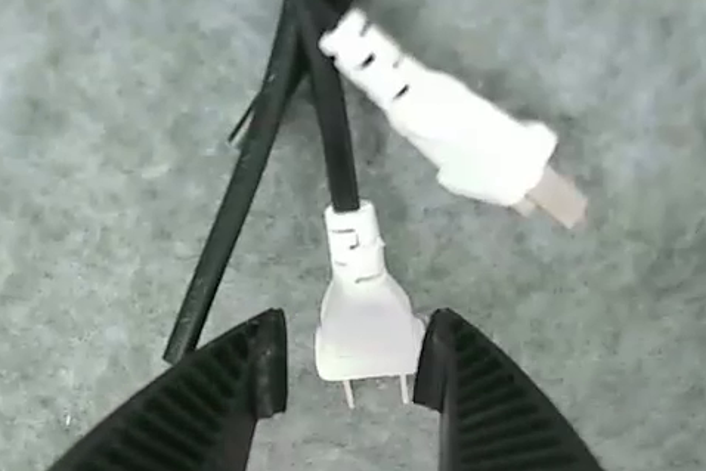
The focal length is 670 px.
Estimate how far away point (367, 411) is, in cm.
16.6
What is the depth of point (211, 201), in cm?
13.9
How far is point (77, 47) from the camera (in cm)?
12.4
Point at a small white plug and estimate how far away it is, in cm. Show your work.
Pixel: (369, 334)
Opposite edges: (322, 301), (411, 308)
Span in pixels = √((411 - 322)² + (308 - 301)²) = 89 px
Physical span ≈ 1.8 cm
Distance from the camera = focal length · physical span / span in pixels = 670 · 1.8 / 89 = 13.6 cm
